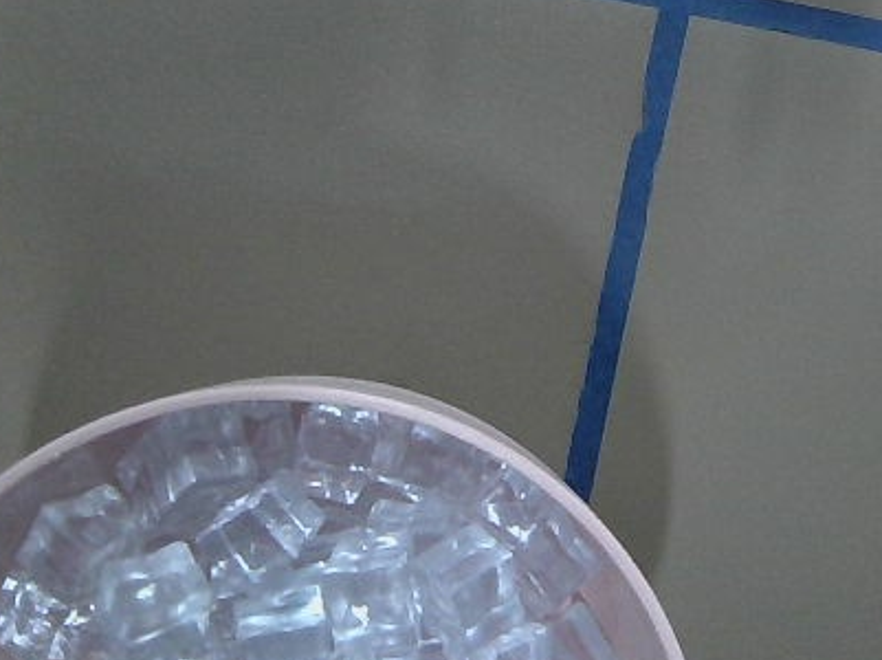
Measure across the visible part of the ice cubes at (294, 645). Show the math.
Physical span ≈ 2.4 cm
Edges: (236, 658), (331, 637)
Span in the image = √((331 − 236)² + (658 − 637)²) = 97 px
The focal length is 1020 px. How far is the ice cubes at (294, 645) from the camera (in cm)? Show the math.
Depth = focal length × physical span ÷ span in the image = 1020 × 2.4 ÷ 97 = 25.2 cm
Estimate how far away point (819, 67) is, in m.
0.33
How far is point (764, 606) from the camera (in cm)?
34.3
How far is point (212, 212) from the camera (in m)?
0.33
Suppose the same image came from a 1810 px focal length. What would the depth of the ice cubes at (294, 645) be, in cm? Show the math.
Depth = focal length × physical span ÷ span in the image = 1810 × 2.4 ÷ 97 = 44.8 cm
